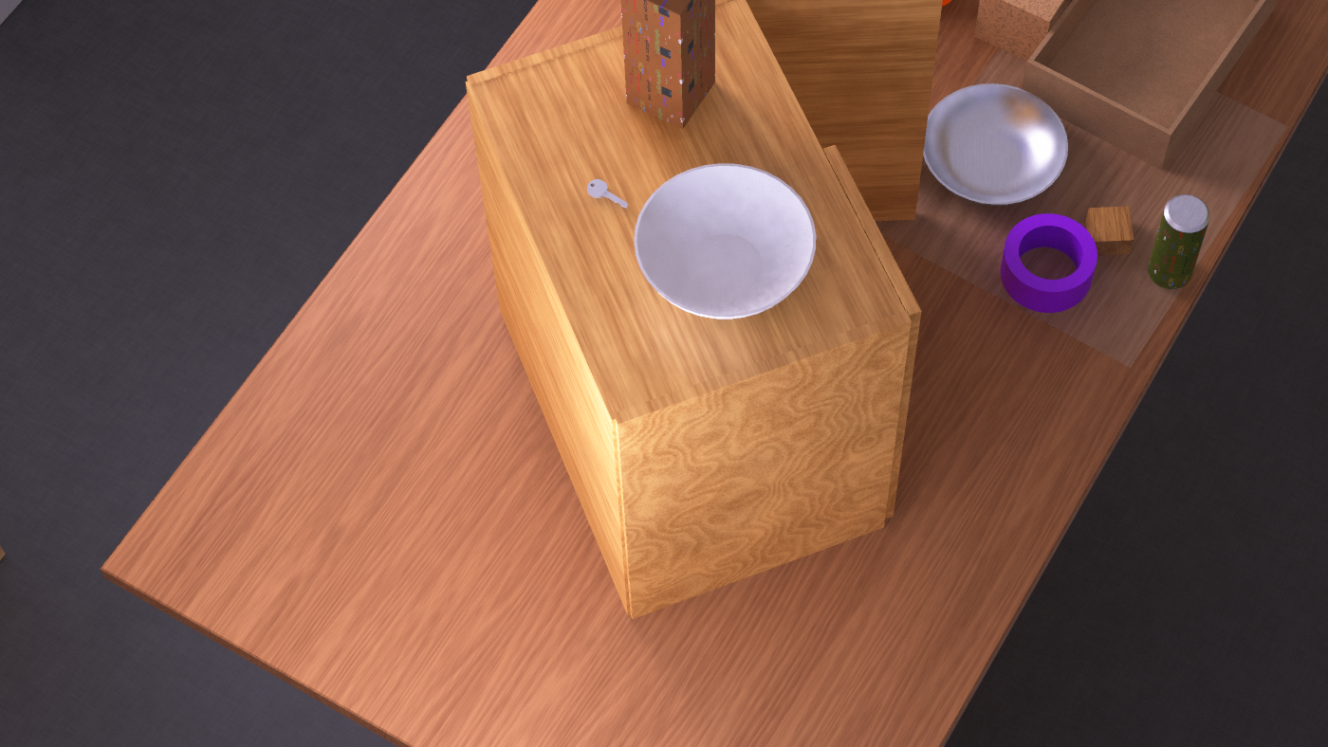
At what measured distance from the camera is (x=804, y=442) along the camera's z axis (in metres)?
2.549

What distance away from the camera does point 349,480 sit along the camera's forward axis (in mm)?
2857

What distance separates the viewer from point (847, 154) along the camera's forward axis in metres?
2.885

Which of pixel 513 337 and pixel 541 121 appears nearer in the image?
pixel 541 121

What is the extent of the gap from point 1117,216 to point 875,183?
300mm

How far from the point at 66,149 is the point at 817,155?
1.953 metres

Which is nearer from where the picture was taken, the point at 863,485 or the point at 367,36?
the point at 863,485

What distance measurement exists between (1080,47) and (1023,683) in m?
0.976

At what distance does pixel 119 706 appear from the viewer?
3.597 meters

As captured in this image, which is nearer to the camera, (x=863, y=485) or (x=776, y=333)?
(x=776, y=333)

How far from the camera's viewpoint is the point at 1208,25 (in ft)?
10.334

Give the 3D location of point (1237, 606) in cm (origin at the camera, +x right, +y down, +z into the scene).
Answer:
(84.6, 34.3, 364.0)

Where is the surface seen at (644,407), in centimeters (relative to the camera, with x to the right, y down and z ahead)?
(-1.9, 3.2, 237.0)

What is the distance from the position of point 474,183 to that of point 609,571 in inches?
21.99

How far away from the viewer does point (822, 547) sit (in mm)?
2796

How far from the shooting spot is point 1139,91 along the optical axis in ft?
10.174

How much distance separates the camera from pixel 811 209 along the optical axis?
247.8 cm
